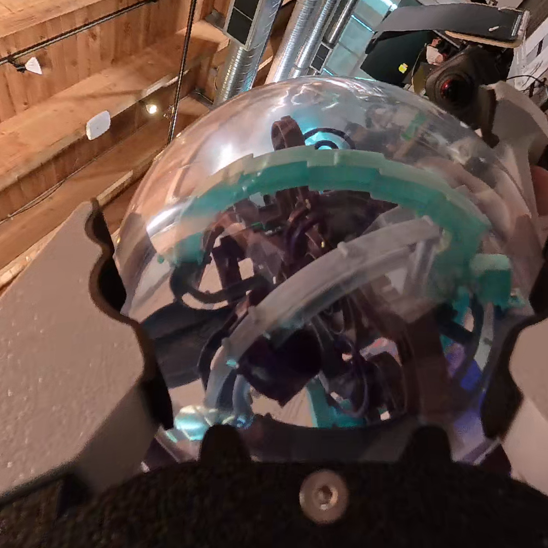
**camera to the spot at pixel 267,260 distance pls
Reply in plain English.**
Its depth is about 0.4 ft.

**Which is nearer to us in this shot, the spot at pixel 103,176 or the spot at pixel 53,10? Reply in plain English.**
Should be the spot at pixel 53,10.

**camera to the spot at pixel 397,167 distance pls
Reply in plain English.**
0.3 ft.

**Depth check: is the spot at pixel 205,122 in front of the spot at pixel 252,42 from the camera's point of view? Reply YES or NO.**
YES

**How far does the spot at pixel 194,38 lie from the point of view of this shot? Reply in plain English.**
About 14.7 ft from the camera.

